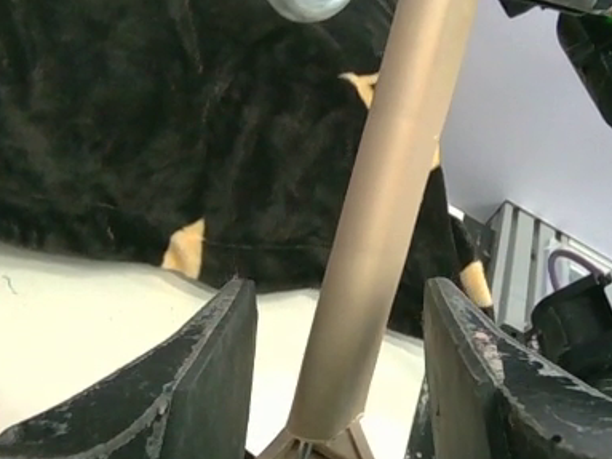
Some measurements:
Depth to the point at [282, 192], please. Roughly is fine.
517 mm.
For this photo, is the point at [312, 272] or the point at [143, 383] closer to the camera?
The point at [143, 383], I think.
How far away does the point at [103, 66] sit from the point where this was shot? Roughly is fine.
Around 449 mm.
Quick sanity check: the point at [214, 344] more than 200 mm out from the camera? Return a boolean.
false
Compute the depth of the point at [603, 354] in camera coordinates. Roughly is fine.
464 mm or so.
